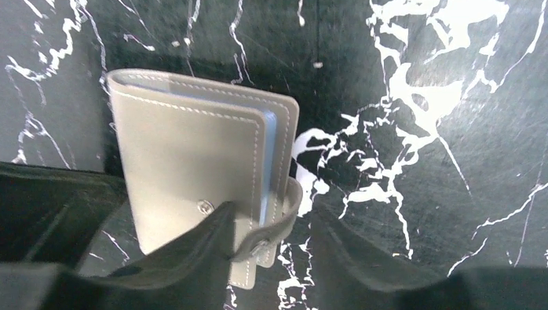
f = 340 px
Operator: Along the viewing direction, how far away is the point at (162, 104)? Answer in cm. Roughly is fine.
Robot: Roughly 13 cm
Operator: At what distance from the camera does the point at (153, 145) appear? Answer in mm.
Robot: Roughly 143 mm
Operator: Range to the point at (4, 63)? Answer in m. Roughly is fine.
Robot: Roughly 0.17 m
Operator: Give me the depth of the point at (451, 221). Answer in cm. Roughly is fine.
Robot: Roughly 16 cm
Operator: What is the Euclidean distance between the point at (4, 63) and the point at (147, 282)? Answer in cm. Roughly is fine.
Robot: Roughly 16 cm
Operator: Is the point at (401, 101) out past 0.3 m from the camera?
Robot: No
